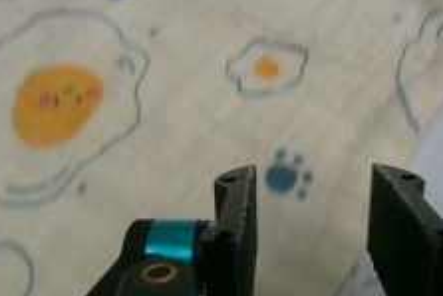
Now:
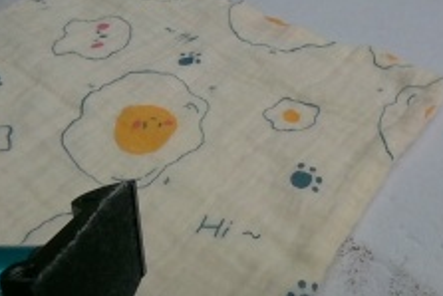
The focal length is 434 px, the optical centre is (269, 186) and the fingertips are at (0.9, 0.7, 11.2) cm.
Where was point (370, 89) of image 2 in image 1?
[382, 19]
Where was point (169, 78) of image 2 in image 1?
[94, 20]
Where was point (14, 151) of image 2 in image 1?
out of view
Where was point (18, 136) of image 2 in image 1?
out of view
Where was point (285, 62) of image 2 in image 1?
out of view
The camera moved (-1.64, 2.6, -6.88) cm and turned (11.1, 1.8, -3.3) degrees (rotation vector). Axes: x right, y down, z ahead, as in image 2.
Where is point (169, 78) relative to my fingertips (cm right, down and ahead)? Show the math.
Same point in image 1: (94, 20)
Lens distortion: small
Without the rotation = (94, 20) rotated by (-11.1, -1.8, 3.3) degrees = (95, 100)
Parallax in x = 95 − 169 = -74 px
Pixels from centre = 95 − 269 = -174 px
Depth = (focal length × move right − pixels from centre × move ahead) ÷ parallax = (434 × (-1.64) − (-174) × (-6.88)) ÷ (-74) = (-711.76 − 1197.12) ÷ (-74) = -1908.88 ÷ (-74) = 25.8 cm
Right of the camera = (x − centre x) × depth ÷ focal length = (169 − 269) × 25.8 ÷ 434 = -5.9 cm
Down from the camera = (y − centre y) × depth ÷ focal length = (78 − 186) × 25.8 ÷ 434 = -6.4 cm
Offset = (right, down, depth) − fingertips = (-5.9, -6.4, 25.8) − (0.9, 0.7, 11.2) = (-6.8, -7.1, 14.6) cm
Between the fingers? no
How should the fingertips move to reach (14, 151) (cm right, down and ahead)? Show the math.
Same point in image 1: out of view, so can't triangulate
Depth by eye ≈ 21.3 cm
Right of the camera = (x − centre x) × depth ÷ focal length = (14 − 269) × 21.3 ÷ 434 = -12.5 cm
Down from the camera = (y − centre y) × depth ÷ focal length = (151 − 186) × 21.3 ÷ 434 = -1.7 cm
Offset = (right, down, depth) − fingertips = (-12.5, -1.7, 21.3) − (0.9, 0.7, 11.2) = (-13.4, -2.4, 10.1) cm
Between the fingers? no
